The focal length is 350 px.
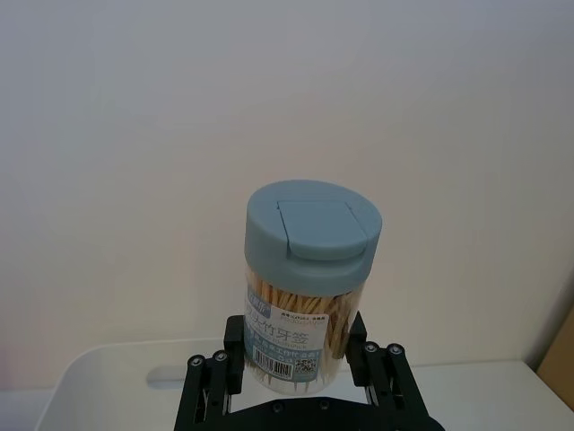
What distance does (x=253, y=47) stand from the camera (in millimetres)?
288

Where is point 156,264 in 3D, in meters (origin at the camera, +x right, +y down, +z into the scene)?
(-0.131, 0.049, 0.360)

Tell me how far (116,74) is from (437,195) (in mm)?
326

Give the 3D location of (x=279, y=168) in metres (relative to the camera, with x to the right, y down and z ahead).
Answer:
(-0.005, -0.045, 0.337)

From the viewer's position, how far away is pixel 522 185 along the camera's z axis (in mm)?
388

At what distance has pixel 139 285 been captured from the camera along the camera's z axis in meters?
0.367

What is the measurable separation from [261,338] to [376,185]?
0.262 m

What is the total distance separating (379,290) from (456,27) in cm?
28.1

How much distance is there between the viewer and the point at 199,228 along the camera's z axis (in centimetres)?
35.0

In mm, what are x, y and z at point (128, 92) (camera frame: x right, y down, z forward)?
(-128, -102, 288)

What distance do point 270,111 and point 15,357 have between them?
0.378 meters

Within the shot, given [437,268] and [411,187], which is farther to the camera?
[437,268]

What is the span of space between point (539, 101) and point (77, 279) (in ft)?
1.624

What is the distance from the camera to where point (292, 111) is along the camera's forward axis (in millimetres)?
315

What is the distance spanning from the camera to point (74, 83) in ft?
0.917

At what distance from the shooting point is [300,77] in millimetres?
304

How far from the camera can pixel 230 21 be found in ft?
0.911

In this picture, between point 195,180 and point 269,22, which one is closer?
point 269,22

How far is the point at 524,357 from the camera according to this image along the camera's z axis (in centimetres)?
52.3

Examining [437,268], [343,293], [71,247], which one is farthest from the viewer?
[437,268]

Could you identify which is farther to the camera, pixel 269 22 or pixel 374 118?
pixel 374 118

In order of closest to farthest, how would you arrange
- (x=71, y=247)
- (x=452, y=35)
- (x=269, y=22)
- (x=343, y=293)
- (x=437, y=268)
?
(x=343, y=293)
(x=269, y=22)
(x=452, y=35)
(x=71, y=247)
(x=437, y=268)

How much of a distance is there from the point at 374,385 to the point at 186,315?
0.307 metres
